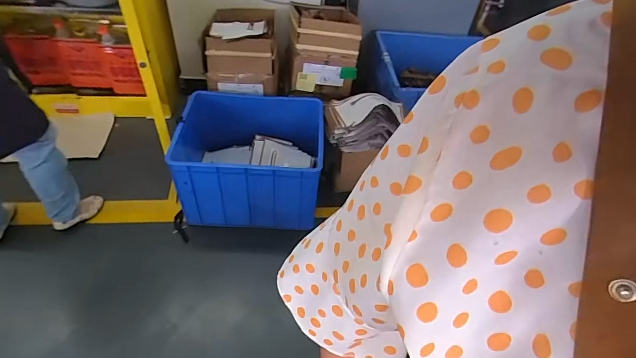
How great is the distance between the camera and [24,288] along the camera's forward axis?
4.446 ft

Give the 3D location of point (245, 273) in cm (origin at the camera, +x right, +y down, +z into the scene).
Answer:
(-30.5, 39.6, 154.8)

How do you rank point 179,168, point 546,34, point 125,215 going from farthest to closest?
point 125,215
point 179,168
point 546,34

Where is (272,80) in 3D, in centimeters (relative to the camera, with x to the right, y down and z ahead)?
(-20.7, -44.5, 167.2)

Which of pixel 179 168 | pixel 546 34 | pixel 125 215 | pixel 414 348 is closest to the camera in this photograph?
pixel 546 34

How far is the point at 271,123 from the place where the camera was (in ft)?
5.501

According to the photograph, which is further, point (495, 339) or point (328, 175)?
point (328, 175)

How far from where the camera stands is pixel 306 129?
1.700m

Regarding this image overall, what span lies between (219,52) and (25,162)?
0.812 metres

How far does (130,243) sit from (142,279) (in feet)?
0.506

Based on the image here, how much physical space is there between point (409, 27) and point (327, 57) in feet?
1.965

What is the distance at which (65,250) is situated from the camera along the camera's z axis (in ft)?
4.688

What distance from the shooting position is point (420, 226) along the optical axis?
197 millimetres

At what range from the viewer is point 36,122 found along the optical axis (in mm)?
1230

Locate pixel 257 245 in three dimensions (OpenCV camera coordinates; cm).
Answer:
(-26.4, 29.1, 160.1)

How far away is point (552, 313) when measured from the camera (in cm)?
18.0

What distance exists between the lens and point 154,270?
148.4 cm

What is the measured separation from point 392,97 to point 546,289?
1557 millimetres

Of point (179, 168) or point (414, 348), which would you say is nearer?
point (414, 348)

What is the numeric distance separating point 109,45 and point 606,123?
2030mm

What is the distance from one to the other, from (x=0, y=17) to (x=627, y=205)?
2.424 m

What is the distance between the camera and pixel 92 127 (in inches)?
74.39

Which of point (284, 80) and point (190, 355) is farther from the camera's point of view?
point (284, 80)
